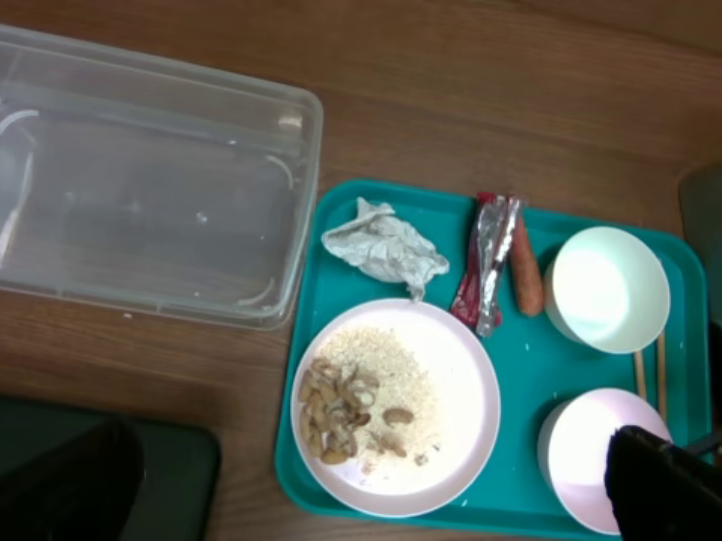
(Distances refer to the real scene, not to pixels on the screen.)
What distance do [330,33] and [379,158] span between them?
5.95 inches

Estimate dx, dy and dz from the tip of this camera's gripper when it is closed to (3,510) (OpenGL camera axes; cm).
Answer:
(-4.7, 0.4, 3.2)

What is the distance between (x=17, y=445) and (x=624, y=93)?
695 mm

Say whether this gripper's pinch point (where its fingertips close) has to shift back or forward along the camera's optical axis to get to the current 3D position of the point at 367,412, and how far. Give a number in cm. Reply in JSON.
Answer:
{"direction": "forward", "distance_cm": 33.1}

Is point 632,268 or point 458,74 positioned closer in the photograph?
point 632,268

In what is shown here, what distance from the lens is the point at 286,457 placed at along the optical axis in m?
0.42

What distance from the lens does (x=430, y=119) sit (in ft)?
1.69

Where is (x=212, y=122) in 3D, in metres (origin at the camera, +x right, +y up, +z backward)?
(-0.139, 0.139, -0.463)

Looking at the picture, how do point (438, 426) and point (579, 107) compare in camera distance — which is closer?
point (438, 426)

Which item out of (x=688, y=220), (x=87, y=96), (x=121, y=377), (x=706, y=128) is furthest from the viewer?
(x=706, y=128)

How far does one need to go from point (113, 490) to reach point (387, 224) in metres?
0.39

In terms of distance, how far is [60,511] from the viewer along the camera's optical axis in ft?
0.24

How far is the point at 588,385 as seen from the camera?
1.542 ft

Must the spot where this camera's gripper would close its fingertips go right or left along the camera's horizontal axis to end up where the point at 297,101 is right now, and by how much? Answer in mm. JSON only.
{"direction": "left", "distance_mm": 53}

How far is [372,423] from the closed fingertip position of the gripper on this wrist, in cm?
34.7

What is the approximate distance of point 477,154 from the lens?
0.51 meters

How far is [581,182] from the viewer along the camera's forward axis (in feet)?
1.71

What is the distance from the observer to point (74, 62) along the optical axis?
15.55 inches

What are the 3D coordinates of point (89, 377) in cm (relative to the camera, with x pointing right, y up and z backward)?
(-23.1, -9.2, -42.2)

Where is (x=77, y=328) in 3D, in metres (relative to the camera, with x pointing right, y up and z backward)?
(-0.246, -0.050, -0.429)

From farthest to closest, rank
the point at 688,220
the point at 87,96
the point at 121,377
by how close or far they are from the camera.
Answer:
the point at 688,220 → the point at 87,96 → the point at 121,377

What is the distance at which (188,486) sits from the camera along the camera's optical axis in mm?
403

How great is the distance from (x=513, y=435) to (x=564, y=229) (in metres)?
0.21

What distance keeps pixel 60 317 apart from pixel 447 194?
14.52 inches

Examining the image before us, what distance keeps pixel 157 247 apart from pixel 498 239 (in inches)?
12.13

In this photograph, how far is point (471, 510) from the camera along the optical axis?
17.04 inches

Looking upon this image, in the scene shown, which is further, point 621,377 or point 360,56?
point 360,56
